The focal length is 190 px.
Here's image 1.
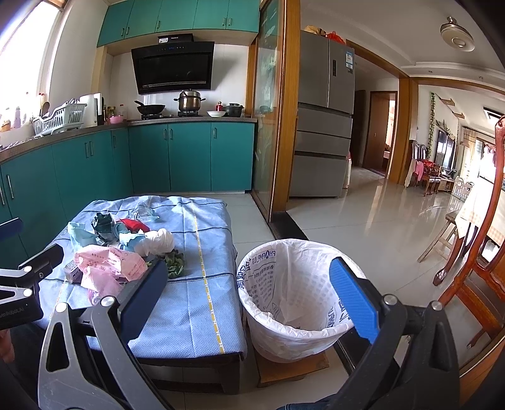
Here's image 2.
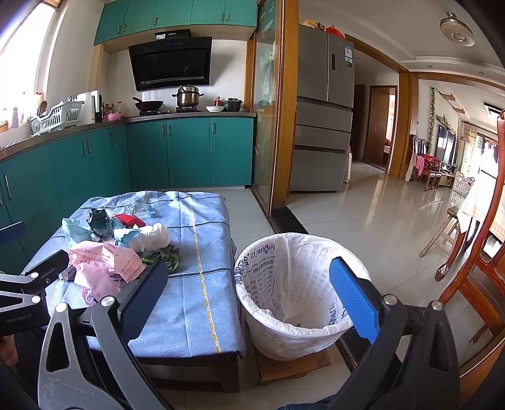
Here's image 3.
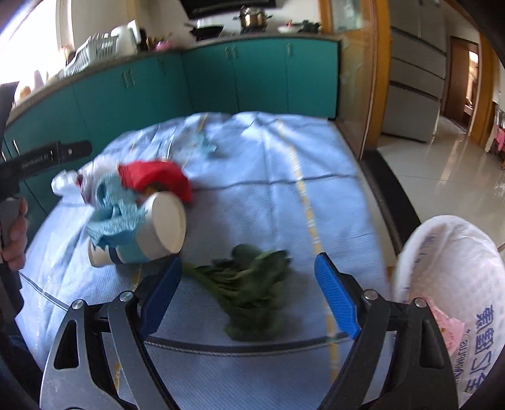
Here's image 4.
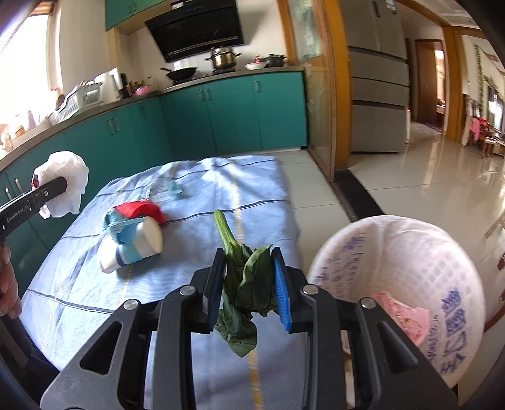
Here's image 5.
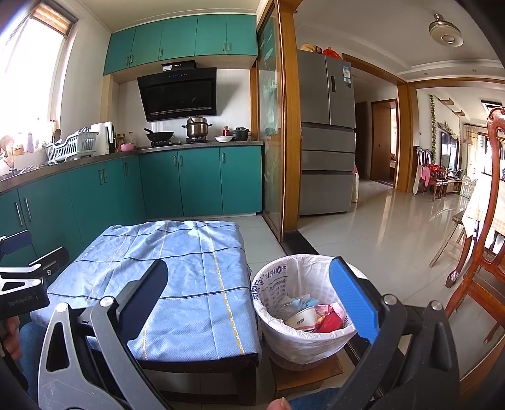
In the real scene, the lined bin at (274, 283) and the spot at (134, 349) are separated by thirty-eight centimetres, point to point.
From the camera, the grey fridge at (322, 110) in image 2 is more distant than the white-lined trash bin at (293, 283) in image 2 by one hundred nineteen centimetres.
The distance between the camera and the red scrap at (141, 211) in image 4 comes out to twenty-six centimetres.
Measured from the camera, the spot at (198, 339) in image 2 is twenty-one centimetres away.
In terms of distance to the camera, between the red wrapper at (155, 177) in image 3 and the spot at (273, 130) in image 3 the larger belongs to the spot at (273, 130) in image 3.
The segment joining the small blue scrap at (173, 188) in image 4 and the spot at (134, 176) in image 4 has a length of nineteen centimetres.
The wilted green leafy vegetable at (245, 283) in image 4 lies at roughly ten centimetres from the camera.
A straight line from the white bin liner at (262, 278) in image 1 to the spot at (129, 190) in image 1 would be one hundred seventy-eight centimetres long.
